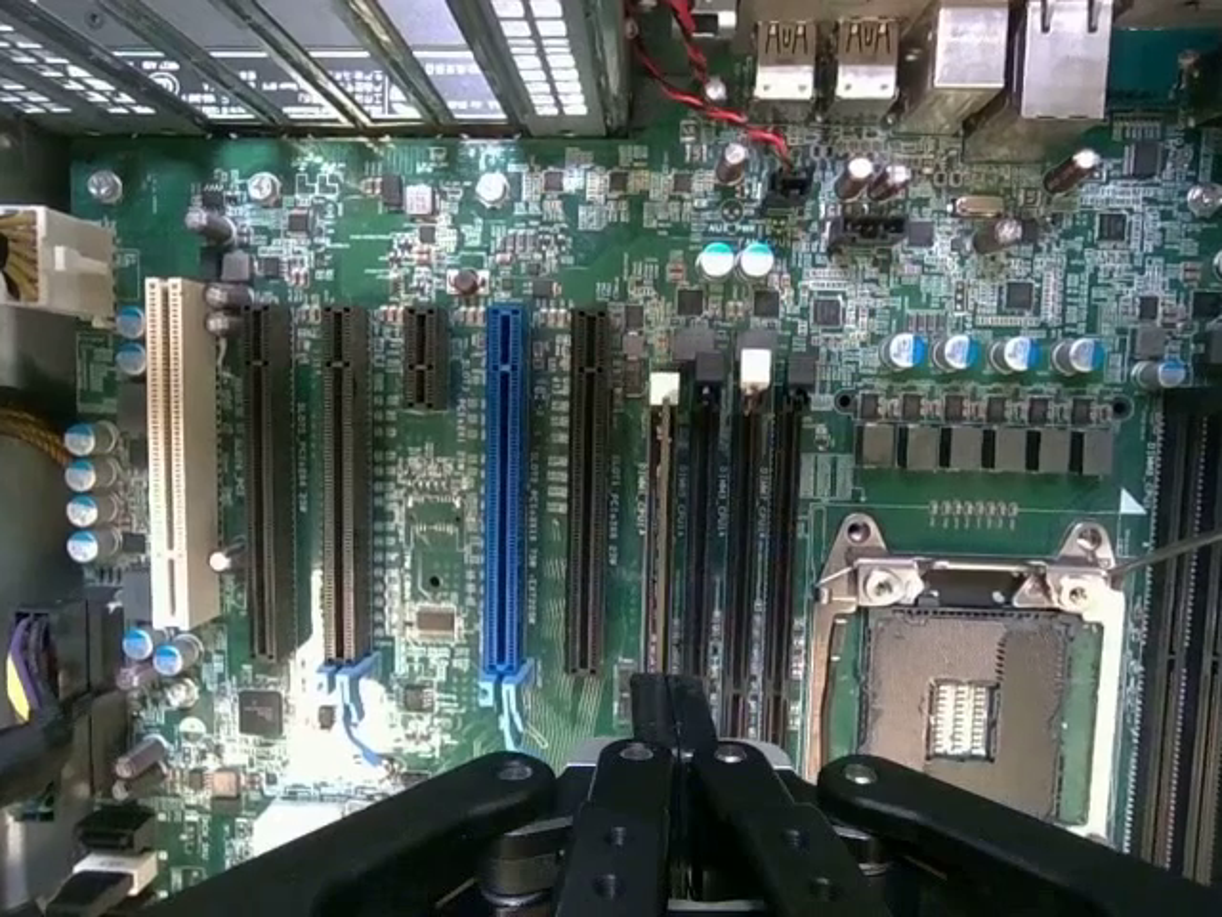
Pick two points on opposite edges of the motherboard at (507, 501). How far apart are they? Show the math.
True size ≈ 26.6 cm
Edge pixels: (113, 515), (1157, 479)
Apparent size = sqrt((1157 - 113)^2 + (515 - 479)^2) = 1045 px
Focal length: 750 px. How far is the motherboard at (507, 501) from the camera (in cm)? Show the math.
Depth = focal length * true size / apparent size = 750 * 26.6 / 1045 = 19.1 cm
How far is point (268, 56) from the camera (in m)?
0.149
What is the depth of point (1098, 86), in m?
0.149
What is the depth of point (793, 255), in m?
0.183
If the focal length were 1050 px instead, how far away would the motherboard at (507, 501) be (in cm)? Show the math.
Depth = focal length * true size / apparent size = 1050 * 26.6 / 1045 = 26.7 cm
